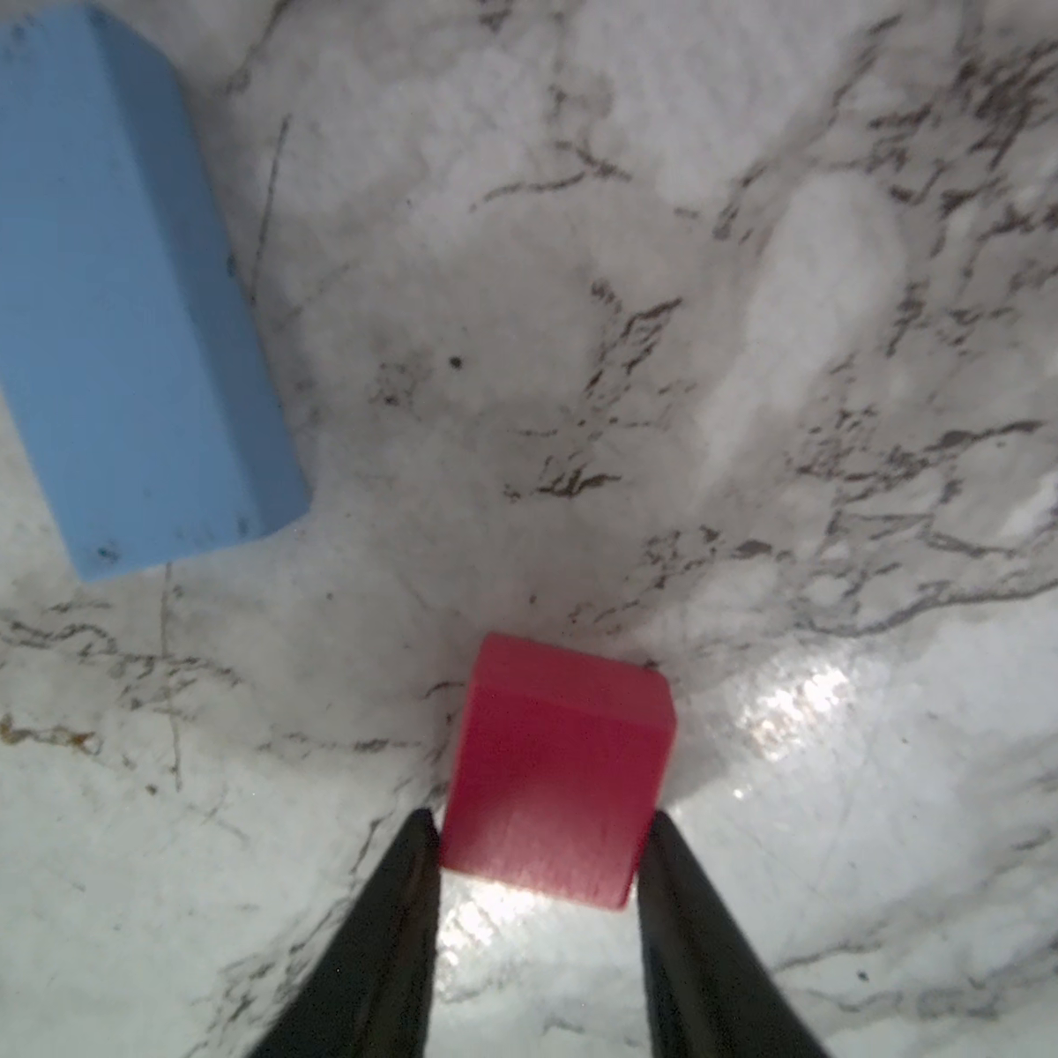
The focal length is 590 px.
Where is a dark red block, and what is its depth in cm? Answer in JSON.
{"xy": [569, 729], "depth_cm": 8.2}
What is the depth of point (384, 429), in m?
0.09
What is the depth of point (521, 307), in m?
0.08
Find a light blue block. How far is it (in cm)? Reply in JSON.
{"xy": [40, 119], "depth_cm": 7.0}
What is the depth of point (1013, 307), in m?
0.08
